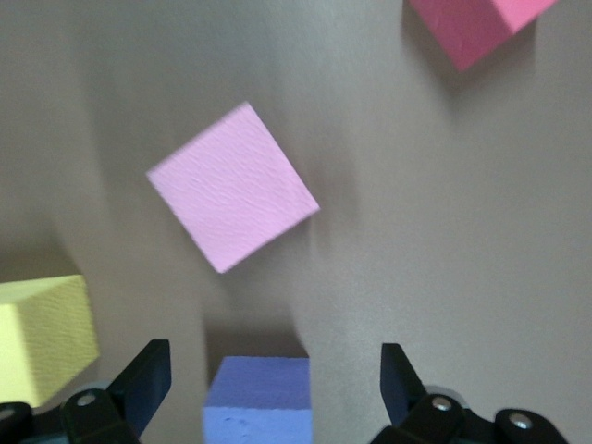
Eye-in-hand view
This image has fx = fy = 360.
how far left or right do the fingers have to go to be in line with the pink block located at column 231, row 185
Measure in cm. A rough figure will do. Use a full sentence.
Lining my fingers up with the pink block located at column 231, row 185 takes a sideways move of 2 cm left.
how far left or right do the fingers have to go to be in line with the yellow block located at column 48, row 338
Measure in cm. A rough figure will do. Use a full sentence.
Lining my fingers up with the yellow block located at column 48, row 338 takes a sideways move of 13 cm left.
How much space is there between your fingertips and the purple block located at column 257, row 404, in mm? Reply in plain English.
Straight-line range from the fingertips to the purple block located at column 257, row 404: 49 mm.
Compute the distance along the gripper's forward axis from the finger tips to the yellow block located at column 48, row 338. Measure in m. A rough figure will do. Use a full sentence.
Counting only the direction the gripper points, the yellow block located at column 48, row 338 is ahead of the jaw tips by 0.04 m.
